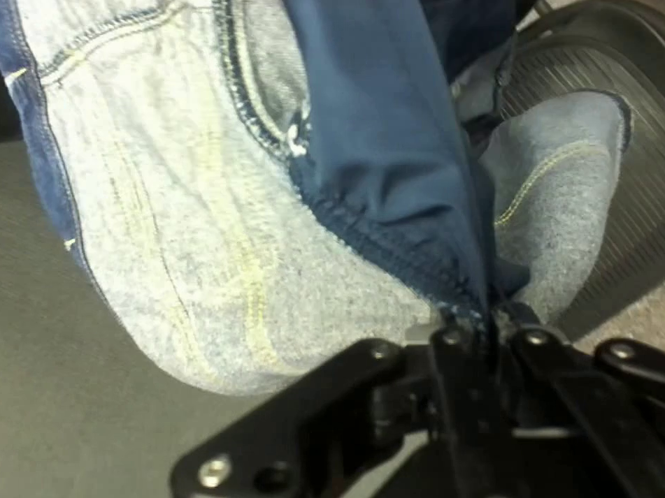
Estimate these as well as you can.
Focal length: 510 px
farther item, the point at 572,385 vs the point at 599,315	The point at 599,315
the point at 406,230 / the point at 220,401 distance	1.429 m
dist the point at 105,362 to the point at 626,364	1.591 m
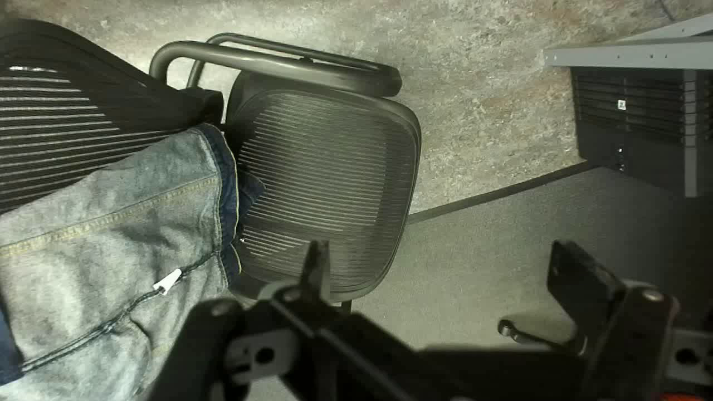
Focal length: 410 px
farther item, the point at 489,297 vs the point at 218,296	The point at 489,297
the point at 658,117 / the point at 577,219 distance	0.544 m
dist the point at 469,37 to the point at 317,117	0.661 m
